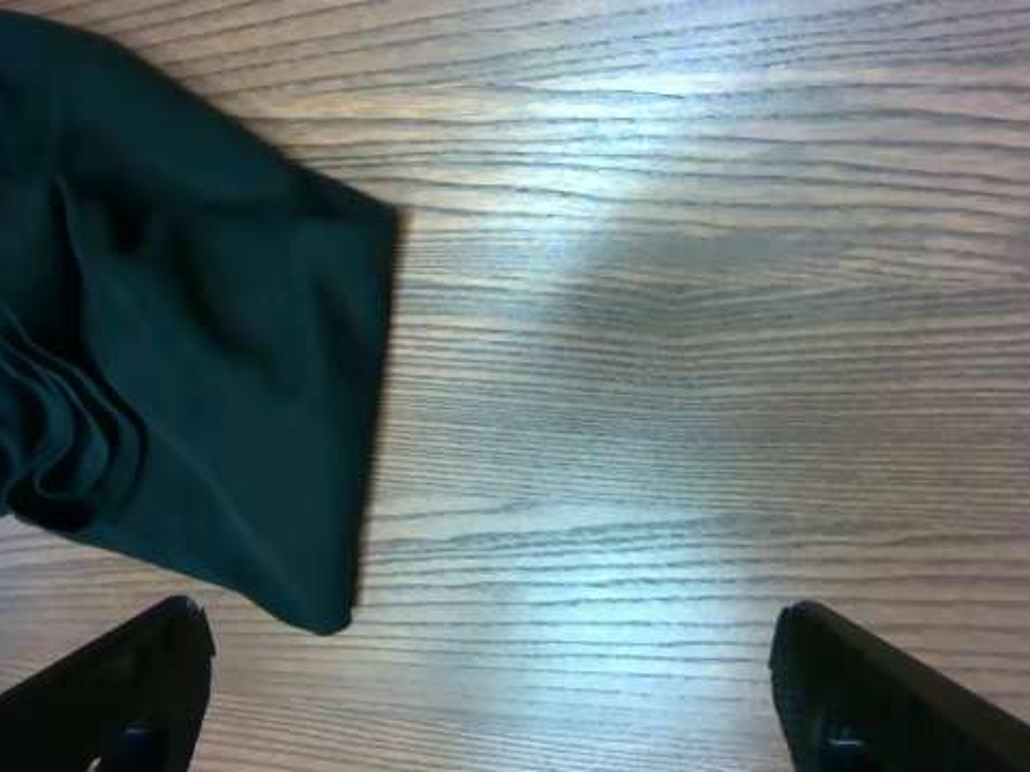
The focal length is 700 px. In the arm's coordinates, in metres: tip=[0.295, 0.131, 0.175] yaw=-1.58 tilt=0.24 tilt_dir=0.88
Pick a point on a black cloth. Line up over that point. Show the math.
Black cloth: at (101, 281)
Where the gripper would land: (582, 344)
Error right in the image ≈ -0.200 m
Error up in the image ≈ 0.020 m
Image right, in the arm's axes = (cos(yaw), sin(yaw)) = (cos(-1.58), sin(-1.58)) = (-0.009, -1.000)
Image up, in the arm's axes = (-sin(yaw), cos(yaw)) = (1.000, -0.009)
Move = error right × image right + error up × image up = -0.200 × (-0.009, -1.000) + 0.020 × (1.000, -0.009) = (0.022, 0.200) m
New position = tip + move = (0.295, 0.131) + (0.022, 0.200) = (0.317, 0.331) m
Length of the move = √(0.022² + 0.200²) = 0.201 m
Lined up before the move (within 0.02 m)? 0.201 ≥ 0.02, so no
